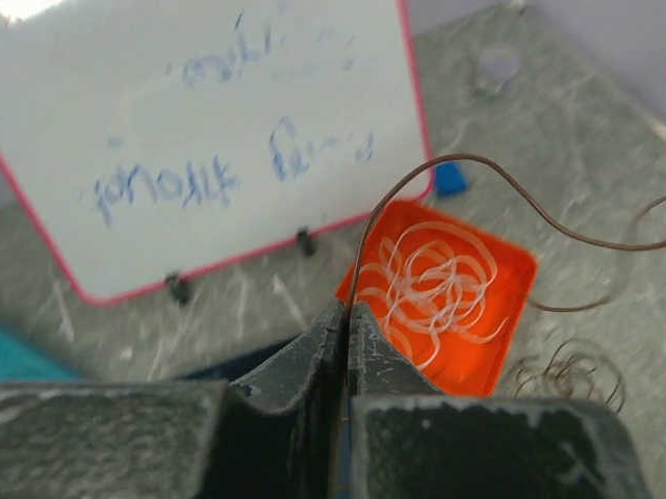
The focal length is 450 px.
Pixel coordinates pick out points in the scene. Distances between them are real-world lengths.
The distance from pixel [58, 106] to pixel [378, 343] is 0.45 m.
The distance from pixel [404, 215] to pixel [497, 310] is 0.16 m.
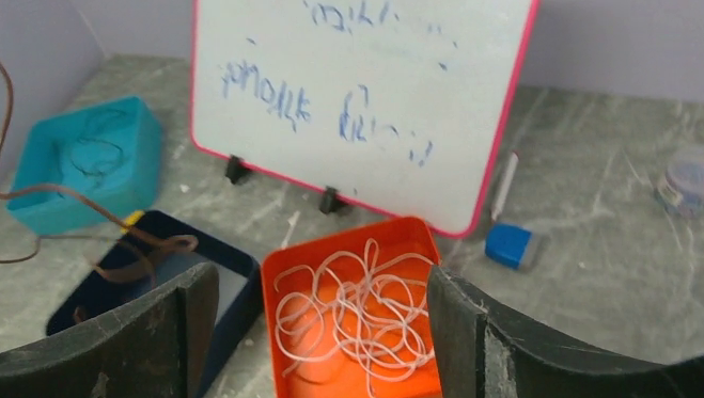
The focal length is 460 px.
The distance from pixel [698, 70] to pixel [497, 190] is 0.28 m.
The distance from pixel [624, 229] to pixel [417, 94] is 0.27 m.
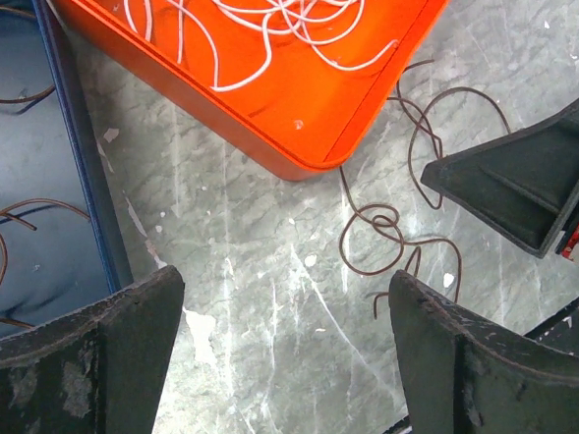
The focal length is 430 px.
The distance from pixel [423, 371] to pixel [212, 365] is 0.18 m.
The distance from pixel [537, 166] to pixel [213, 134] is 0.18 m.
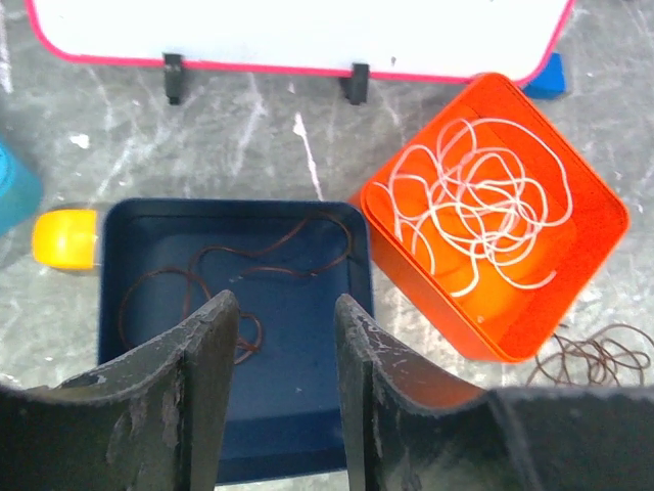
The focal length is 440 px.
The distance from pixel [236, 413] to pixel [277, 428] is 0.03 m.
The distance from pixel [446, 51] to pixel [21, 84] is 0.34 m.
